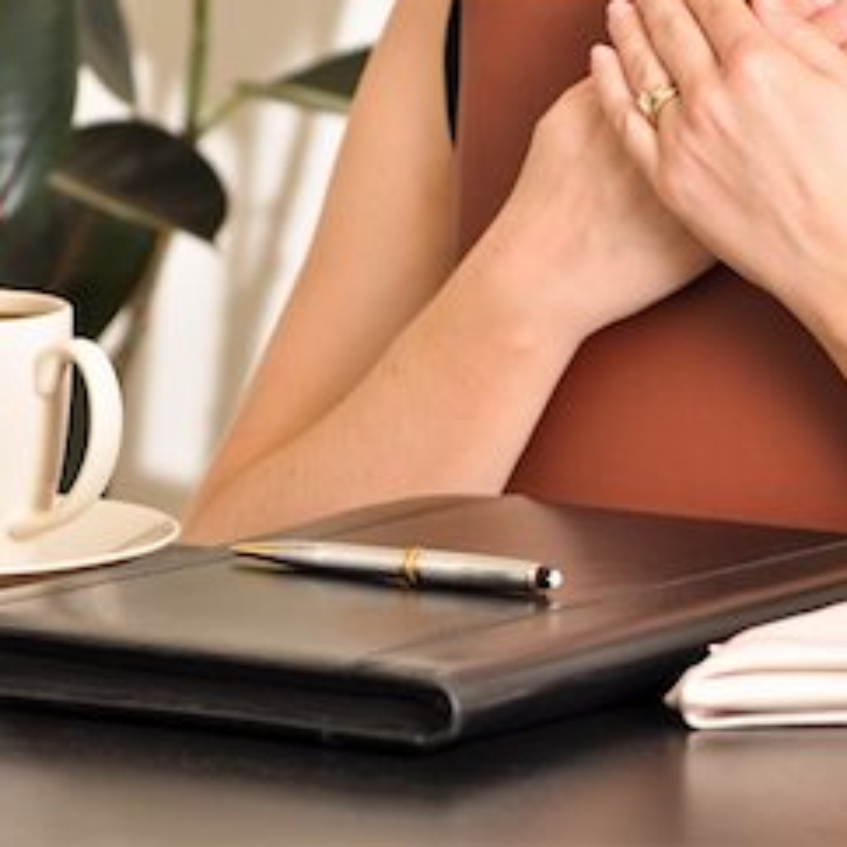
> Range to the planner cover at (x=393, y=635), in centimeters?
129.7 cm
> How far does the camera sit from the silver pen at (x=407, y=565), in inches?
53.9 in
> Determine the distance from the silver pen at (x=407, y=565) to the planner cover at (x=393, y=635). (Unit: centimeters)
7.4 cm
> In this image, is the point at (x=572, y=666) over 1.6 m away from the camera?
No
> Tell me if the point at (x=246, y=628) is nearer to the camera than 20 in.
No
